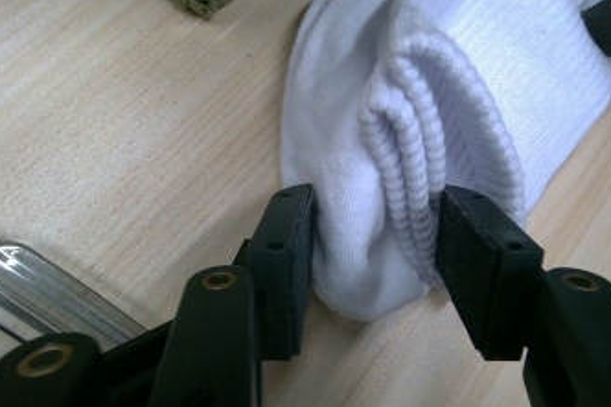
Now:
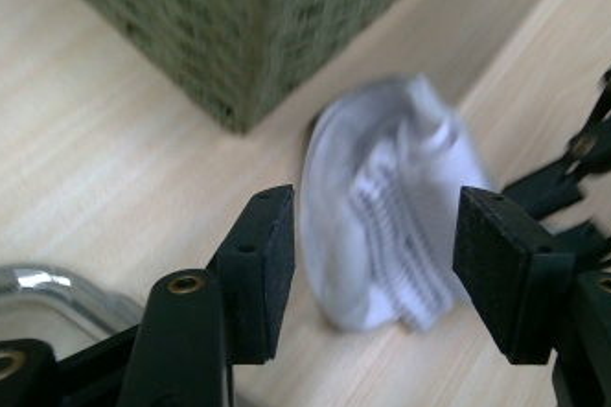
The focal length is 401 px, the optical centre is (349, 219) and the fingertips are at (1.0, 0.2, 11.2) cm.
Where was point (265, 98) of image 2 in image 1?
out of view
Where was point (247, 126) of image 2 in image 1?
[212, 4]
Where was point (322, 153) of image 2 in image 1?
[314, 56]
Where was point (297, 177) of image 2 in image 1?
[279, 87]
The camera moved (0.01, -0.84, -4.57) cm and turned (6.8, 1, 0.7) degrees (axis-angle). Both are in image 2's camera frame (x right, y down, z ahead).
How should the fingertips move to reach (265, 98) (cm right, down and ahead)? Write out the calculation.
Match in image 1: out of view, so can't triangulate
Depth ≈ 15.4 cm
Right of the camera = (x − centre x) × depth ÷ focal length = (265 − 349) × 15.4 ÷ 401 = -3.2 cm
Down from the camera = (y − centre y) × depth ÷ focal length = (98 − 219) × 15.4 ÷ 401 = -4.6 cm
From the fingertips = (right, down, depth) − fingertips = (-3.2, -4.6, 15.4) − (1.0, 0.2, 11.2) = (-4.2, -4.8, 4.2) cm
Would closing now pinch that exact spot? no
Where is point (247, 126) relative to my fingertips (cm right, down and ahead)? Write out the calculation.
Match in image 1: (212, 4)
Lens distortion: small
Corrected for the turn = (212, 4) rotated by (-6.8, -1, -0.7) degrees = (209, 62)
Disparity in y = 62 − 126 = -64 px
Pixels from centre = 62 − 219 = -157 px
Depth = (focal length × move down − pixels from centre × move ahead) ÷ disparity = (401 × (-0.84) − (-157) × (-4.57)) ÷ (-64) = (-336.84 − 717.49) ÷ (-64) = -1054.33 ÷ (-64) = 16.5 cm
Right of the camera = (x − centre x) × depth ÷ focal length = (247 − 349) × 16.5 ÷ 401 = -4.2 cm
Down from the camera = (y − centre y) × depth ÷ focal length = (126 − 219) × 16.5 ÷ 401 = -3.8 cm
From the fingertips = (right, down, depth) − fingertips = (-4.2, -3.8, 16.5) − (1.0, 0.2, 11.2) = (-5.2, -4.0, 5.3) cm
Would closing now pinch that exact spot? no
